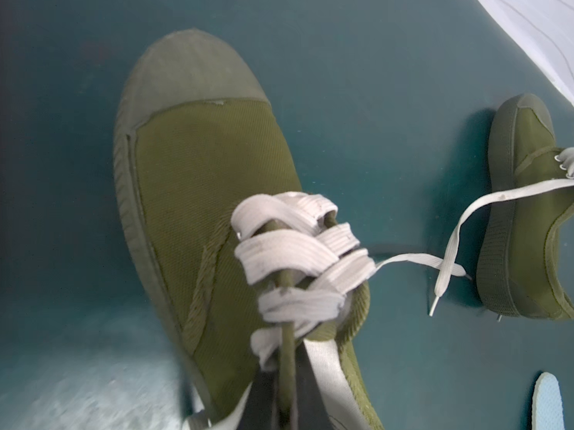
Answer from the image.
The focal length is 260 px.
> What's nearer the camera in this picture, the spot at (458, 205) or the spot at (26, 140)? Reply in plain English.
The spot at (26, 140).
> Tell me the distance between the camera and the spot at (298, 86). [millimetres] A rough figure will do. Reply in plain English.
About 207 millimetres.
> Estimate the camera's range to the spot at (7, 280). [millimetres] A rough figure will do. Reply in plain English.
Depth: 120 millimetres.
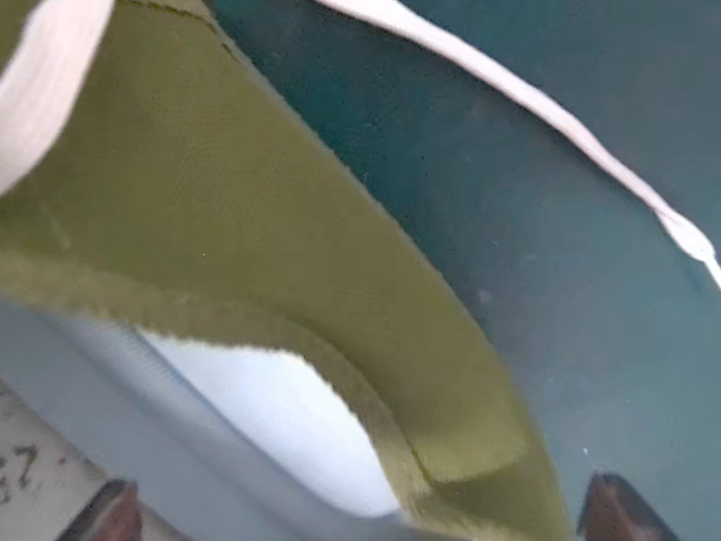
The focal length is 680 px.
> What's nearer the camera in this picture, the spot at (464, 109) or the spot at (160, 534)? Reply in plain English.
The spot at (160, 534).
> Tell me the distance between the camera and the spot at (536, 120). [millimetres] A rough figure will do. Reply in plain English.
About 181 millimetres.
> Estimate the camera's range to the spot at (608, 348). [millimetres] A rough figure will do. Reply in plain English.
Depth: 198 millimetres.
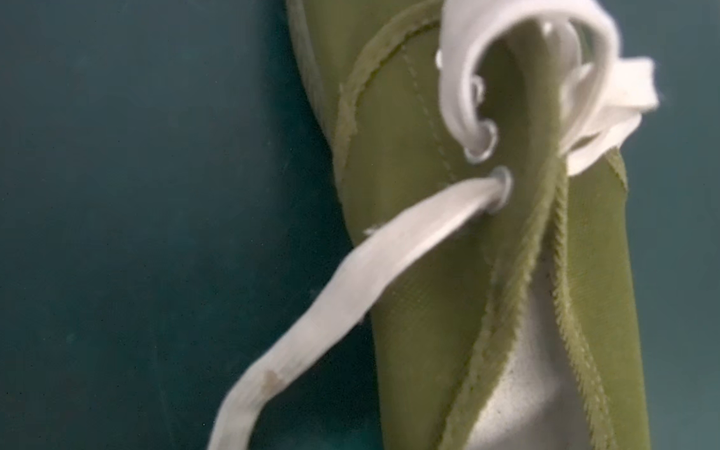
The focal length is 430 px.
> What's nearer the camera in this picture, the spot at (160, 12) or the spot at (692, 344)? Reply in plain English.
The spot at (160, 12).
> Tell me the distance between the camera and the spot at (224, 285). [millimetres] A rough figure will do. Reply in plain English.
About 127 millimetres.
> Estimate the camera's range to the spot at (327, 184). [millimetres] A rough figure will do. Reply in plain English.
Depth: 145 millimetres.
